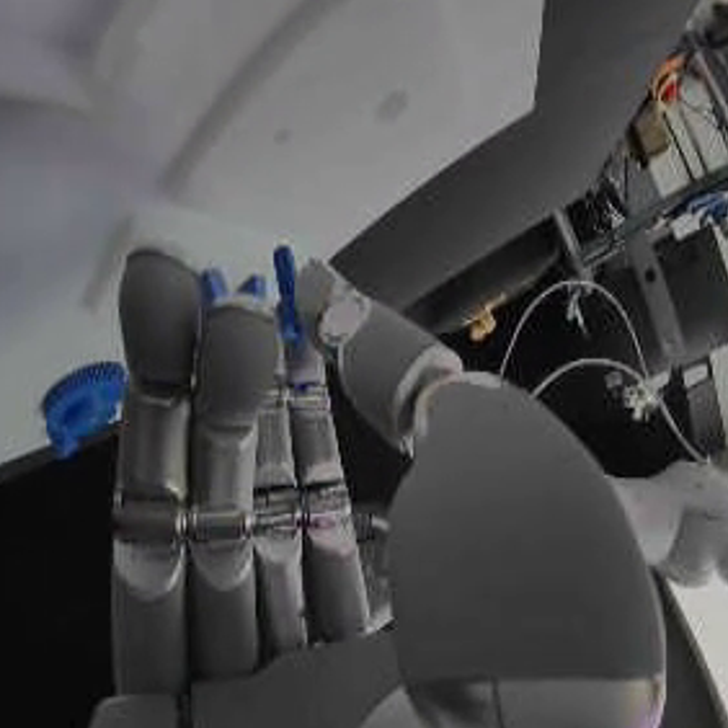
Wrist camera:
How far does the spot at pixel (530,249) lie from the point of view of this shot in cm? Round it. Answer: 117 cm
Is the distance from the camera to the spot at pixel (579,212) greater than the distance to the spot at pixel (530,262)? Answer: yes
In terms of distance to the camera, which is greater: the spot at pixel (287,215) or the spot at pixel (246,91)? Answer: the spot at pixel (287,215)
The spot at pixel (398,285) is less than 100 cm from camera, true? Answer: yes
Report the depth value at the spot at pixel (264,86). Answer in cm. Round it. Answer: 10 cm
how far apart the spot at pixel (264,86) and the spot at pixel (398,285)
Answer in cm. Round it. Answer: 42 cm
